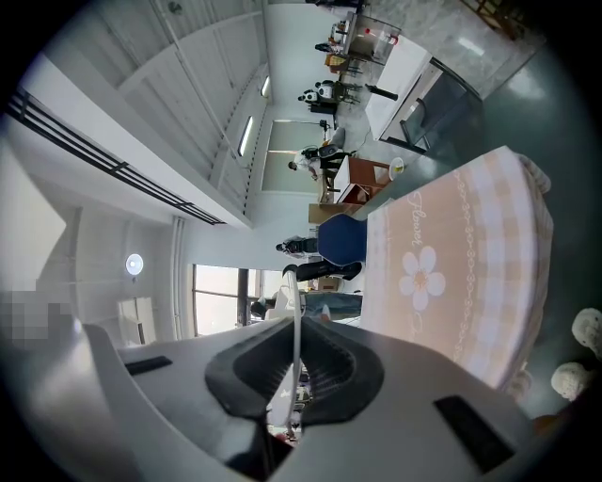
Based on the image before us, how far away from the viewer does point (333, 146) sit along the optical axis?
9.376 feet

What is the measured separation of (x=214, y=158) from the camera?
2101 mm

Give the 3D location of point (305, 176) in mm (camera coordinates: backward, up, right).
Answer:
(-4191, 2207, 139)

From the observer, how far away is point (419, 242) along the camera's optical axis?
0.339 meters

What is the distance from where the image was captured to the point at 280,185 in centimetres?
415.0

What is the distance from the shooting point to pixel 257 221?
3.981 m

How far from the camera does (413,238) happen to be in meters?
0.367

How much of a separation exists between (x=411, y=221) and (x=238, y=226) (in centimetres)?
381.9

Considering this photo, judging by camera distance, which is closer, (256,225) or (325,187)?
(325,187)

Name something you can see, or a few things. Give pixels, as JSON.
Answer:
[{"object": "tablecloth", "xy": [451, 274]}]

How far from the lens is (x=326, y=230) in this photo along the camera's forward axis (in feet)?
4.049

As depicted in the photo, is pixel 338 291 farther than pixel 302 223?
No

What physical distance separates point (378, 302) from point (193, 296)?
5.305 meters

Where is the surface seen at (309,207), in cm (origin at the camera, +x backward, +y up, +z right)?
(-395.7, 111.5, 26.0)

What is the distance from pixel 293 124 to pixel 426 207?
20.116ft

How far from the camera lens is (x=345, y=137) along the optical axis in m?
3.474

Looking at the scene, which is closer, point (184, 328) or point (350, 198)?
point (350, 198)

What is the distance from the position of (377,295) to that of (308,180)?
4.294m
